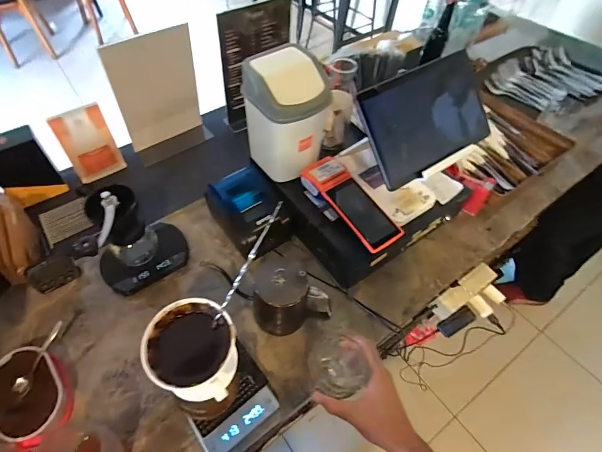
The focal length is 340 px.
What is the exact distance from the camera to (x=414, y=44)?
1.165 metres

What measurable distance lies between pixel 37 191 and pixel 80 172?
10.4 centimetres

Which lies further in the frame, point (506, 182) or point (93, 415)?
point (506, 182)

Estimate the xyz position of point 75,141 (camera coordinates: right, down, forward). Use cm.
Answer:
(-53.3, -19.9, 74.9)

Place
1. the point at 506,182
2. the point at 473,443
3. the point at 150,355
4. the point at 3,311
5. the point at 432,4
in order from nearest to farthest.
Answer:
the point at 150,355
the point at 3,311
the point at 506,182
the point at 432,4
the point at 473,443

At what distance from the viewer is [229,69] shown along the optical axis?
0.847 metres

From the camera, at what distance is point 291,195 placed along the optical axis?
707mm

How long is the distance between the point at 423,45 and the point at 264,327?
1.031 meters

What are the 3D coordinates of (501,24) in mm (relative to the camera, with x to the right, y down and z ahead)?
(740, -755, 1364)

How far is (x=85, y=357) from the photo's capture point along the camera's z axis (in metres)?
0.591

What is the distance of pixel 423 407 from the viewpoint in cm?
143.7

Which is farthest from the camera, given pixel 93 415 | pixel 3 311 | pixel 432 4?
pixel 432 4

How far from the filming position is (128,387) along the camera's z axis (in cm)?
56.2

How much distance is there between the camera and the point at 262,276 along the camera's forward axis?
572 millimetres

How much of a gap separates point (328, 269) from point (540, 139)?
0.693 meters

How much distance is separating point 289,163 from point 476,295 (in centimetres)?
47.6

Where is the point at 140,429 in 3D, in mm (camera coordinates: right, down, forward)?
(-262, 329, 526)

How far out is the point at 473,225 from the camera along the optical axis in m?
0.829

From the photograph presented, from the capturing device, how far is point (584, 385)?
1.627 m

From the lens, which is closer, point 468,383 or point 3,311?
point 3,311

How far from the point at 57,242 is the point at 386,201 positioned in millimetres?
682

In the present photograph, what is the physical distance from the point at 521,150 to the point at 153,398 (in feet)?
3.362

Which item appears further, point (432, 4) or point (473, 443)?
point (473, 443)
